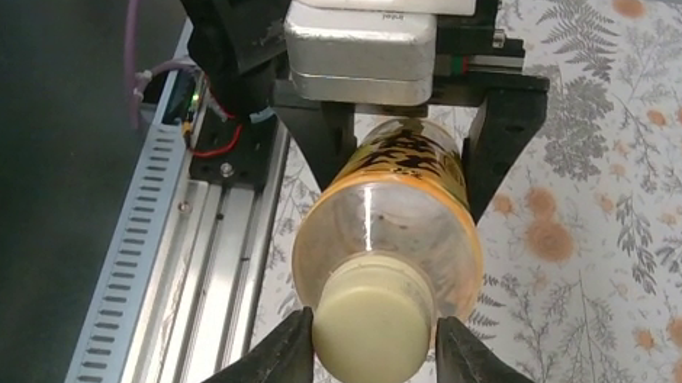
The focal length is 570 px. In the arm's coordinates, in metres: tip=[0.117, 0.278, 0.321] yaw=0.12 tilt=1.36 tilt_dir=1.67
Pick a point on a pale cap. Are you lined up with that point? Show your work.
Pale cap: pixel (370, 328)
Where the gripper would land if it went straight down: (374, 327)
Error right in the image ≈ -0.002 m
Error up in the image ≈ -0.004 m
Image right, in the arm's axes = (cos(yaw), sin(yaw)) = (cos(0.12), sin(0.12)) = (0.993, 0.120)
Image up, in the arm's axes = (-sin(yaw), cos(yaw)) = (-0.120, 0.993)
Move = error right × image right + error up × image up = -0.002 × (0.993, 0.120) + (-0.004) × (-0.120, 0.993) = (-0.002, -0.004) m
Target = tip + move = (0.117, 0.278) + (-0.002, -0.004) = (0.115, 0.274) m
Length of the move = √((-0.002)² + (-0.004)²) = 0.004 m
Lined up (within 0.02 m)? 0.004 < 0.02, so yes
